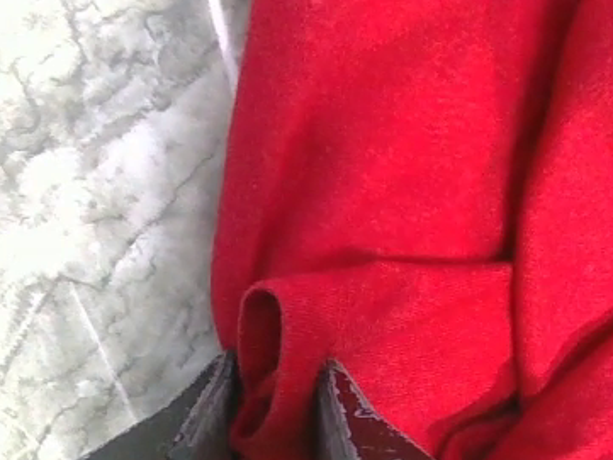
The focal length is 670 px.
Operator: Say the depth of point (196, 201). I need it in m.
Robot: 0.136 m
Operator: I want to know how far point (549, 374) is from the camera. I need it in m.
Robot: 0.172 m
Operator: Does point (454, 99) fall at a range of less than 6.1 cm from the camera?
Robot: No
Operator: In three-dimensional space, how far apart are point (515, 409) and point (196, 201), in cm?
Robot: 10.6 cm
